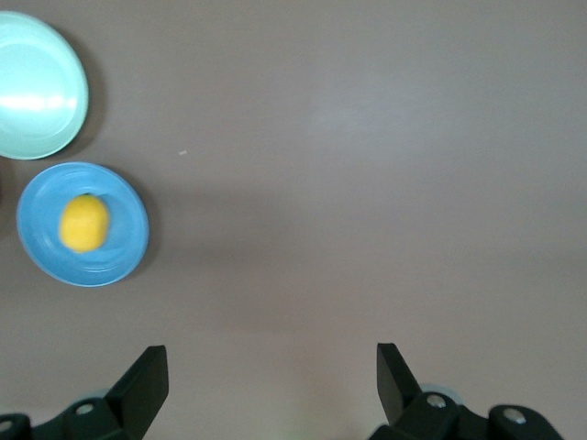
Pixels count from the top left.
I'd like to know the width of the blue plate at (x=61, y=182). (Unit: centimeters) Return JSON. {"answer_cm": 19.9}
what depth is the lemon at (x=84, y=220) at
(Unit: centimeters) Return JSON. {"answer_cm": 50.7}
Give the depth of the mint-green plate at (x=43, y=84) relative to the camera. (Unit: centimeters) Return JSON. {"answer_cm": 52.1}
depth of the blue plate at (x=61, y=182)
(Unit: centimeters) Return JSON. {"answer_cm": 54.6}
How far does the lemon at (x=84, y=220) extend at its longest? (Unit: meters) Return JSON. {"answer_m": 0.088}
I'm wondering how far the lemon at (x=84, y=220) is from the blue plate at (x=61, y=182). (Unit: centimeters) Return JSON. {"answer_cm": 9.2}
